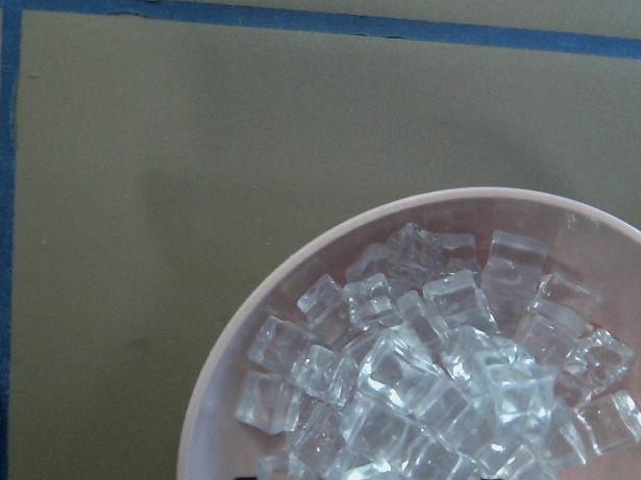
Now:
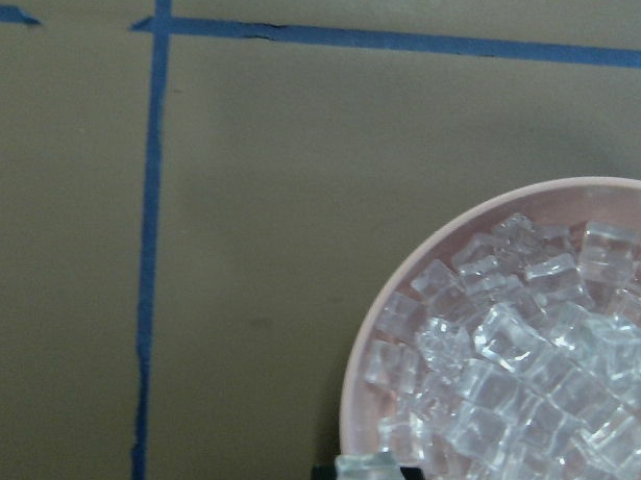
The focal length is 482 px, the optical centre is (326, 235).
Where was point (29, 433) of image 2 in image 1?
out of view
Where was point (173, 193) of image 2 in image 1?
[31, 195]
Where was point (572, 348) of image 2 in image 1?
[469, 378]
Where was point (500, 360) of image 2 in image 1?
[389, 394]
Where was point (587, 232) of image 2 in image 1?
[493, 243]
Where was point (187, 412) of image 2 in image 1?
[54, 448]
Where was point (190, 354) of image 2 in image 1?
[55, 382]
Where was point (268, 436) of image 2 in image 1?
[149, 474]
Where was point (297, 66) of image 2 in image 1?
[174, 47]
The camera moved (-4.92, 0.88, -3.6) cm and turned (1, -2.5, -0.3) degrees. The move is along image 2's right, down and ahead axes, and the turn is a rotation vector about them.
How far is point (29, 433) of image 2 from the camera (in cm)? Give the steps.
In image 1: out of view, so can't triangulate
Estimated depth ~ 30.0 cm
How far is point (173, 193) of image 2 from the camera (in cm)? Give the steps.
In image 1: (31, 195)
Lens distortion: small
Without the rotation = (31, 195) rotated by (-1, 2.5, 0.3) degrees = (60, 203)
Disparity in x = 60 - 173 = -113 px
Pixels from centre = 60 - 326 = -266 px
Depth = (focal length * move right - pixels from centre * move ahead) / disparity = (482 * (-4.92) - (-266) * (-3.6)) / (-113) = (-2371.44 - 957.6) / (-113) = -3329.04 / (-113) = 29.5 cm
